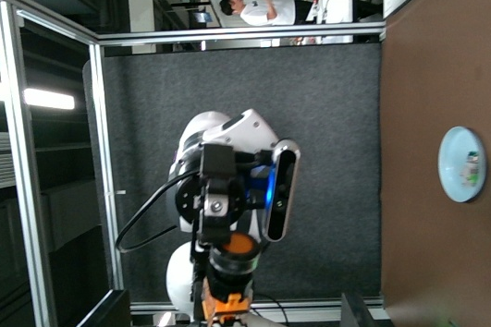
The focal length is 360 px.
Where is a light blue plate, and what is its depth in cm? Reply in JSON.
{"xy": [461, 175], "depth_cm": 86.1}
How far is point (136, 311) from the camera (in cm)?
163.4
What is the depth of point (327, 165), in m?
1.570
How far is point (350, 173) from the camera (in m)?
1.563
